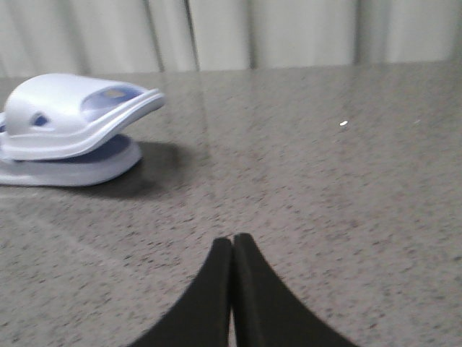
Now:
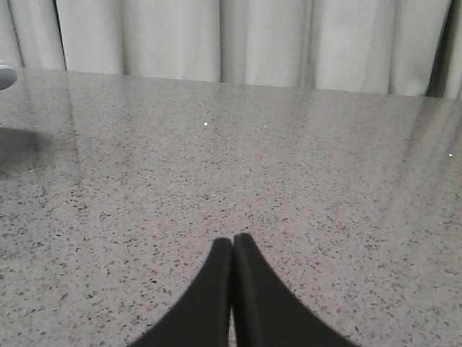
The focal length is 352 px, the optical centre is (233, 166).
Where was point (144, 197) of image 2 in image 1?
[286, 224]
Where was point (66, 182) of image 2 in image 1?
[210, 203]
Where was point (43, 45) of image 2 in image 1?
[178, 49]
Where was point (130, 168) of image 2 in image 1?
[268, 185]
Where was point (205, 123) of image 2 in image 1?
[342, 123]
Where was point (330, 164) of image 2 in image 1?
out of view
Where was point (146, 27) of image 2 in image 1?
[273, 15]
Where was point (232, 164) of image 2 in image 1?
[382, 178]
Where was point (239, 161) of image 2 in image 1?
[389, 174]
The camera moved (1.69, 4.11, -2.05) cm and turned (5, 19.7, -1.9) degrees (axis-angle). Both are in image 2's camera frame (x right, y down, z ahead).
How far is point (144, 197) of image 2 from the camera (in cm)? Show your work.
In image 1: (286, 224)
Lens distortion: small
With the camera's turn undone = (286, 224) rotated by (-5, -19.7, 1.9) degrees = (161, 257)
Disparity in y = 257 − 197 = 60 px
Pixels from centre = 257 − 166 = 91 px
Depth = (focal length × move down − pixels from centre × move ahead) ÷ disparity = (352 × 4.11 − 91 × (-2.05)) ÷ 60 = (1446.72 − (-186.55)) ÷ 60 = 1633.27 ÷ 60 = 27.2 cm
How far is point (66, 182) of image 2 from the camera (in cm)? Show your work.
In image 1: (210, 203)
Lens distortion: small
With the camera's turn undone = (210, 203) rotated by (-5, -19.7, 1.9) degrees = (77, 236)
Disparity in y = 236 − 182 = 54 px
Pixels from centre = 236 − 166 = 70 px
Depth = (focal length × move down − pixels from centre × move ahead) ÷ disparity = (352 × 4.11 − 70 × (-2.05)) ÷ 54 = (1446.72 − (-143.5)) ÷ 54 = 1590.22 ÷ 54 = 29.4 cm
